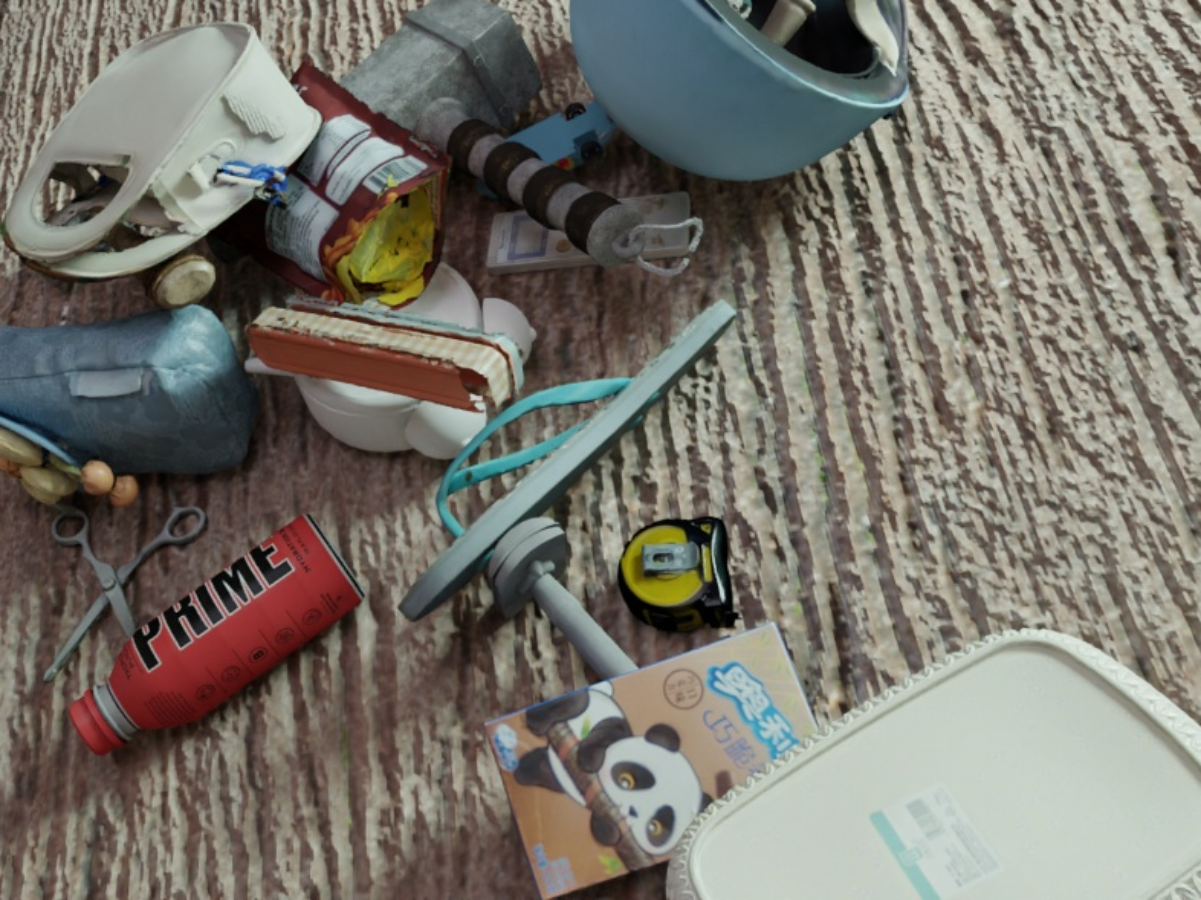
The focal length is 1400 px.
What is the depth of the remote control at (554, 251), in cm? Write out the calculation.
Edge pixels: (486, 249), (690, 231)
Real span across the view ≈ 13.8 cm
Span in pixels = √((690 - 486)² + (249 - 231)²) = 205 px
Distance from the camera = focal length × real span / span in pixels = 1400 × 13.8 / 205 = 94.2 cm
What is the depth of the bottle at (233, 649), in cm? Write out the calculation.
Edge pixels: (80, 738), (340, 556)
Real span across the view ≈ 18.3 cm
Span in pixels = √((340 - 80)² + (738 - 556)²) = 317 px
Distance from the camera = focal length × real span / span in pixels = 1400 × 18.3 / 317 = 80.8 cm
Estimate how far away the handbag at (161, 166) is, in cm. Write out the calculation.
Edge pixels: (25, 261), (272, 55)
Real span across the view ≈ 20.8 cm
Span in pixels = √((272 - 25)² + (261 - 55)²) = 322 px
Distance from the camera = focal length × real span / span in pixels = 1400 × 20.8 / 322 = 90.4 cm
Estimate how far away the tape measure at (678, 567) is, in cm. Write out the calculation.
Edge pixels: (618, 576), (730, 576)
Real span across the view ≈ 6.0 cm
Span in pixels = 730 - 618 = 112 px
Distance from the camera = focal length × real span / span in pixels = 1400 × 6.0 / 112 = 75.0 cm
